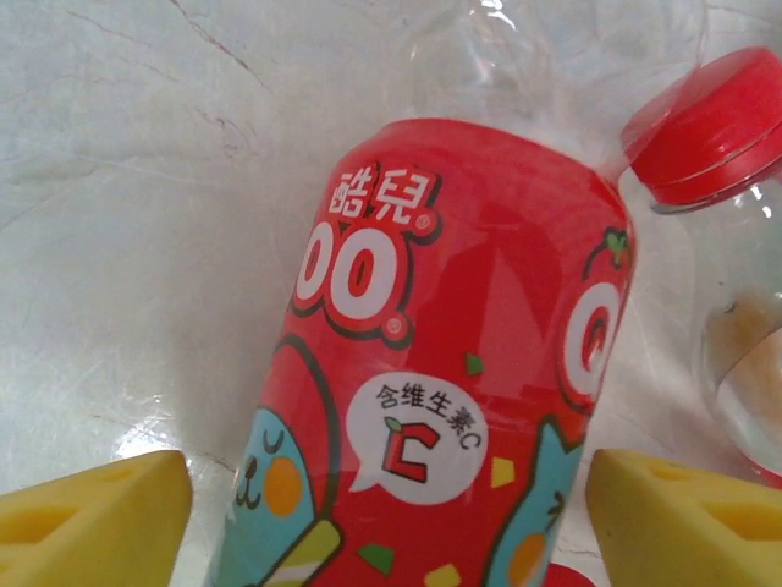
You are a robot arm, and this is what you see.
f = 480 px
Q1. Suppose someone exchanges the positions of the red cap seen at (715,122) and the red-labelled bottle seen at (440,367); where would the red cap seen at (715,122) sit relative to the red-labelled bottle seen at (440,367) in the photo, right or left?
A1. left

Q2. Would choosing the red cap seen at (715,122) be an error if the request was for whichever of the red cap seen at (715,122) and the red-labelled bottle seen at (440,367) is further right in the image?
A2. no

